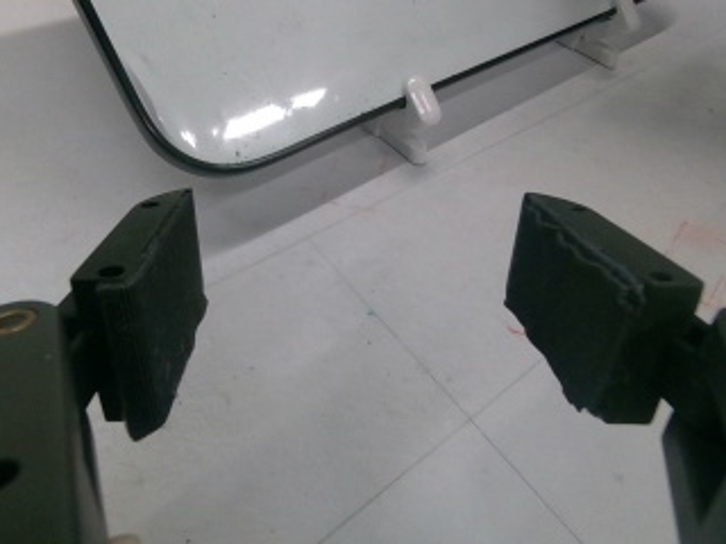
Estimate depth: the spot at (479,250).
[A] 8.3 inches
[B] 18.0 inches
A
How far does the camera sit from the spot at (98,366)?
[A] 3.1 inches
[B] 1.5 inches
A
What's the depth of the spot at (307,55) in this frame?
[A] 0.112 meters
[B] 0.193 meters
B
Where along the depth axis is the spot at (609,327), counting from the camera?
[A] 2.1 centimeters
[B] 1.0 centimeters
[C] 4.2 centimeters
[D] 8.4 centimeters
D
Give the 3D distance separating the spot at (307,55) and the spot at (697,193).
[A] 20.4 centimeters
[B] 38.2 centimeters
A
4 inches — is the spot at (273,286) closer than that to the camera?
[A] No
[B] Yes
A
